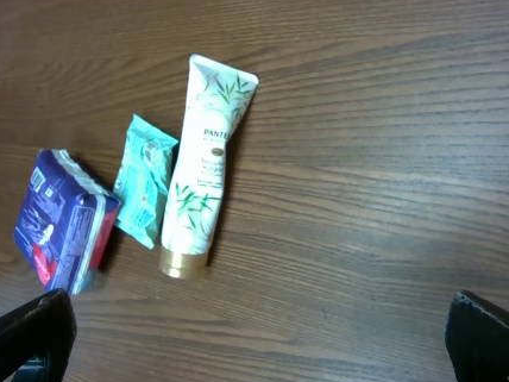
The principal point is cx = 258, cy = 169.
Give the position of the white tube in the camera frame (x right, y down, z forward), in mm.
-35, -79, 366

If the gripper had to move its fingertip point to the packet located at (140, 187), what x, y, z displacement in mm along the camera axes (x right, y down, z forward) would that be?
-129, -15, 331

